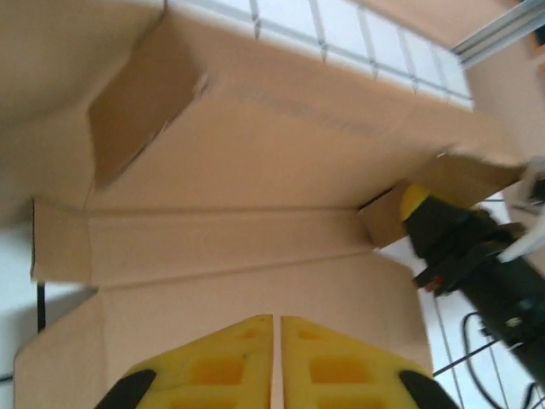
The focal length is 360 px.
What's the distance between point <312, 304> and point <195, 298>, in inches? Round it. approximately 4 inches
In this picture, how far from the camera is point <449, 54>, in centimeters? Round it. approximately 67 centimeters
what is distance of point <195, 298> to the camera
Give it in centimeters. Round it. approximately 26 centimeters
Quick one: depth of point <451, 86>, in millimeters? approximately 638 millimeters
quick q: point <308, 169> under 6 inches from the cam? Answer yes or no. no
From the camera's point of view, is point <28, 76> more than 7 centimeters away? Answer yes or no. yes
